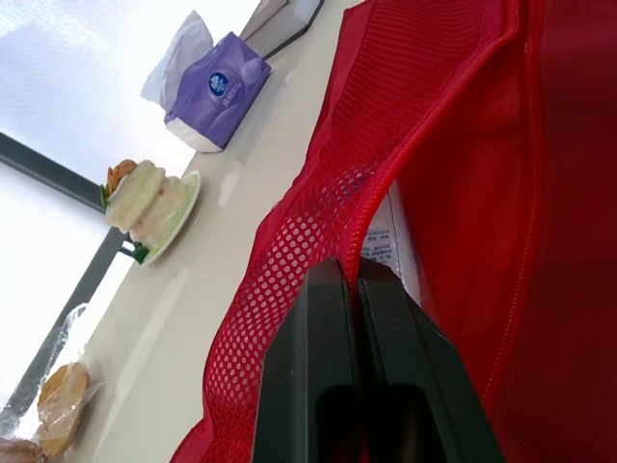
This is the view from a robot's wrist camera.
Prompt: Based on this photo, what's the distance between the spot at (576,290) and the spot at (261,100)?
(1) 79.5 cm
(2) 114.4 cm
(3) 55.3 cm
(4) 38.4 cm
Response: (4) 38.4 cm

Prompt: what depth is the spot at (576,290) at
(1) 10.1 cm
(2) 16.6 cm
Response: (1) 10.1 cm

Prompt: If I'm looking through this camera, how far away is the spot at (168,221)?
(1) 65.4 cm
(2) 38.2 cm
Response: (2) 38.2 cm

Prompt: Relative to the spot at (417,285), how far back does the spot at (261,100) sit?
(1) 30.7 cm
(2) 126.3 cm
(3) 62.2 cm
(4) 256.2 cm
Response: (1) 30.7 cm

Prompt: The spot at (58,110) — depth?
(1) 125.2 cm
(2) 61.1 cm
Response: (2) 61.1 cm

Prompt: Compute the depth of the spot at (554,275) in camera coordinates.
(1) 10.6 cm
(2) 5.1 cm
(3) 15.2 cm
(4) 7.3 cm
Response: (1) 10.6 cm

